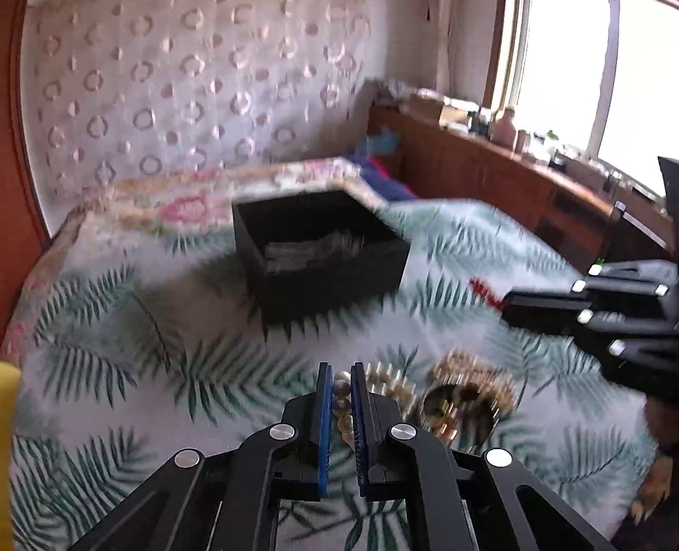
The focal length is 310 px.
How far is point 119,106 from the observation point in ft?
4.30

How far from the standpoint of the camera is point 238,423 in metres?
0.17

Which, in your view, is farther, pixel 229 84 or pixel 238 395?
pixel 229 84

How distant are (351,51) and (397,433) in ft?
7.66

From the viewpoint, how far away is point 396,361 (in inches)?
8.89

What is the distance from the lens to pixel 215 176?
49.70 inches

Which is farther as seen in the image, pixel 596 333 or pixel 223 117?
pixel 223 117

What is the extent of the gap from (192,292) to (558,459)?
344 millimetres

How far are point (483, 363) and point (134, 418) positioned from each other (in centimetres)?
27.3

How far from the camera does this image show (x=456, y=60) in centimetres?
168.7

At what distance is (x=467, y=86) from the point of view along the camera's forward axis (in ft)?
5.60

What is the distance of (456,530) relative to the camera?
0.135 ft

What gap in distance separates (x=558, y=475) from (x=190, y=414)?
26.6cm

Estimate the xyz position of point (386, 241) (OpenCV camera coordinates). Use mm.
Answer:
(43, -32, 282)

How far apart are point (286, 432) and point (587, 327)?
0.460 feet

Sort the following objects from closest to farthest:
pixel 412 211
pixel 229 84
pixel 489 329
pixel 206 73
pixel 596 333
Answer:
pixel 596 333
pixel 489 329
pixel 412 211
pixel 206 73
pixel 229 84

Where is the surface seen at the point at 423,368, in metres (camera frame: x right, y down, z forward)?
(0.065, 0.071, 0.222)

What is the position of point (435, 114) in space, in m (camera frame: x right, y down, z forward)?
(0.566, -0.975, 1.596)

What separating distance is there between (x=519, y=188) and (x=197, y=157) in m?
1.90

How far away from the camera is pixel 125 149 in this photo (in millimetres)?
1489

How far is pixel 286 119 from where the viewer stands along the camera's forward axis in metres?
1.90

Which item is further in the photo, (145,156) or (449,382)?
(145,156)

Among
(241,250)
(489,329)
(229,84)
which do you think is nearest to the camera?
(489,329)
